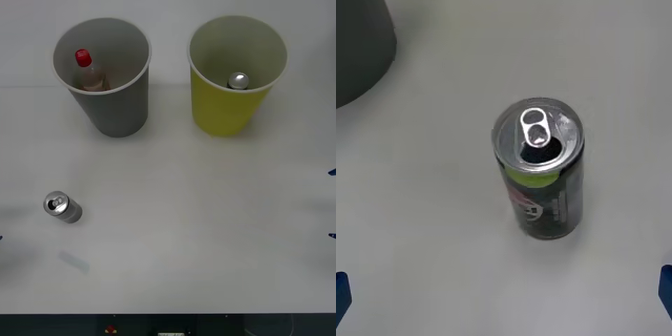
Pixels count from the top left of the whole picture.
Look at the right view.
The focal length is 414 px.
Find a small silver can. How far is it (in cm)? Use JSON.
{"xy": [538, 169], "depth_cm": 22.2}
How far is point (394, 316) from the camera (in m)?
0.30
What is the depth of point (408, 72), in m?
0.42
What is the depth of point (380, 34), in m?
0.40
